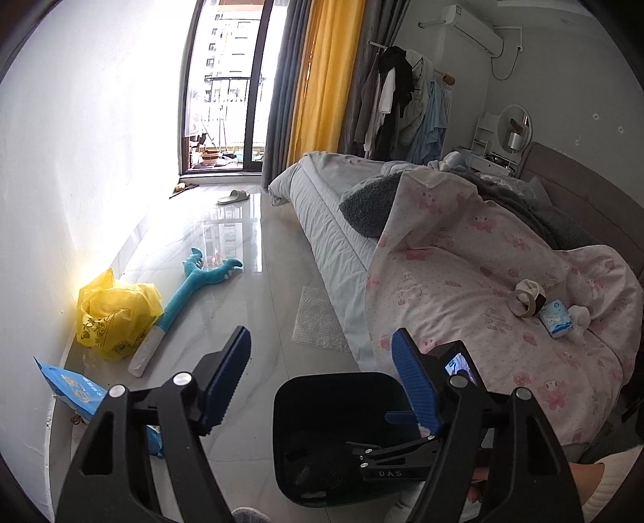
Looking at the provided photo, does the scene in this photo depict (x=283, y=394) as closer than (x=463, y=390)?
No

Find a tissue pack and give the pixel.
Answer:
(557, 322)

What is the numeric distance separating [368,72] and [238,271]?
1708mm

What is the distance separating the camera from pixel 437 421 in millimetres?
62

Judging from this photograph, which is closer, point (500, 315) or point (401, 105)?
point (500, 315)

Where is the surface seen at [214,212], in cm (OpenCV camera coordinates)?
(-67.7, -34.9, 145.5)

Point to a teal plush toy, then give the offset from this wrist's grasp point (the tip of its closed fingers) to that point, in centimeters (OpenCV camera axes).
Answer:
(189, 294), offset (-48.4, 6.7, 69.3)

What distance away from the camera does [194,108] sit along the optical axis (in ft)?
5.515

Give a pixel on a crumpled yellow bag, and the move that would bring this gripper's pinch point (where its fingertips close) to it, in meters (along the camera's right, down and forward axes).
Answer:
(112,314), offset (-0.606, 0.105, 0.394)

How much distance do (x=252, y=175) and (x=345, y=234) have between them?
1.624 meters

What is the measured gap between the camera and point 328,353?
746mm

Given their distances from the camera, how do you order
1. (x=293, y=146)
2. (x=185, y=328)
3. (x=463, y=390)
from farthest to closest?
(x=293, y=146)
(x=185, y=328)
(x=463, y=390)

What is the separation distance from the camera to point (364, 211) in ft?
1.489

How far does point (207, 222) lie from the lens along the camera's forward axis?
1.327 metres

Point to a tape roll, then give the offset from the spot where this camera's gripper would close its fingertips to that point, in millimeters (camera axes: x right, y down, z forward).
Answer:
(523, 302), offset (381, 32, 215)

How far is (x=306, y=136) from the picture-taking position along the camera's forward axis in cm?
173.0

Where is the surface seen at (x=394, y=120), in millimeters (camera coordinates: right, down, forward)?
(576, -1134, 1616)

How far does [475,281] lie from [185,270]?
99.5 centimetres

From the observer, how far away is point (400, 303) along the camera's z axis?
398mm

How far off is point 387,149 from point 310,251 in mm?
1195

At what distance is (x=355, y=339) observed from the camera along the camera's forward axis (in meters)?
0.530
